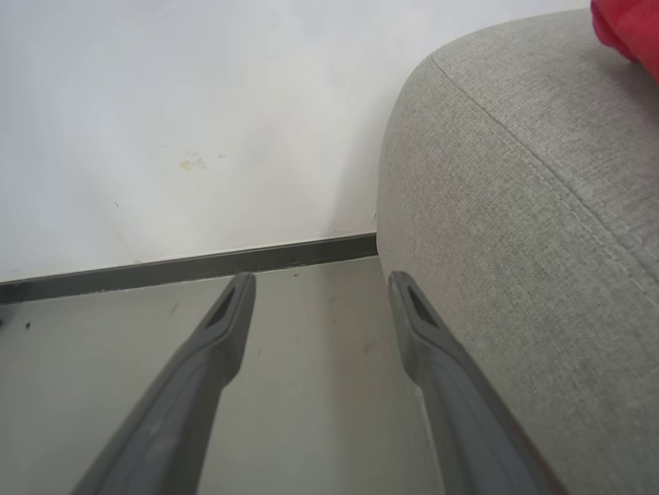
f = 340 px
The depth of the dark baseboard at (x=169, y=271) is 56.4 cm.
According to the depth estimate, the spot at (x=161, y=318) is 53.3 cm from the camera.
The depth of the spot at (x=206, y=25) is 34.6 cm.
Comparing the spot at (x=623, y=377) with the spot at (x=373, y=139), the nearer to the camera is the spot at (x=623, y=377).
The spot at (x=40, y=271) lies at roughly 55.7 cm from the camera.
